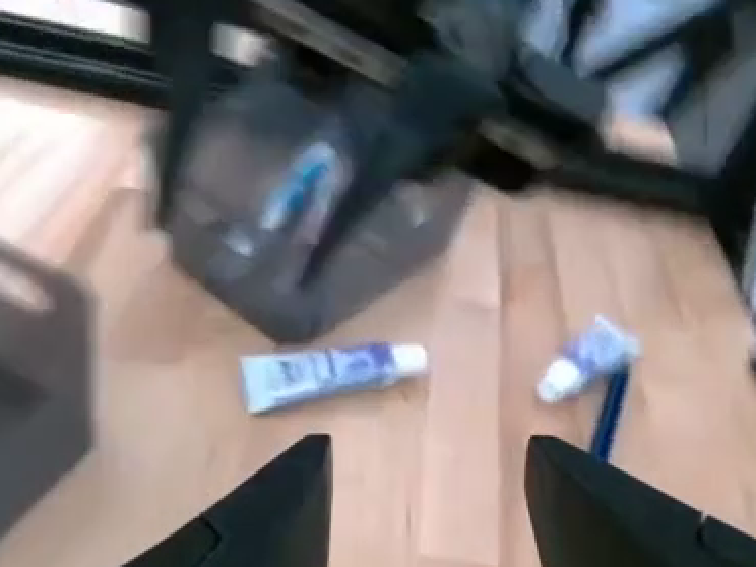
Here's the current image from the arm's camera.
Q: With pixel columns counted from the left edge, is the centre column minus the small white-capped tube at pixel (600, 350)'s column positive or negative?
A: negative
Q: In a mirror-image copy of this photo, is the small white-capped tube at pixel (600, 350) to the right or left of the white tube at pixel (289, 379)?
A: left
Q: In a 180-degree rotated copy of this photo, is the gripper to the right of the white tube at pixel (289, 379)?
A: no
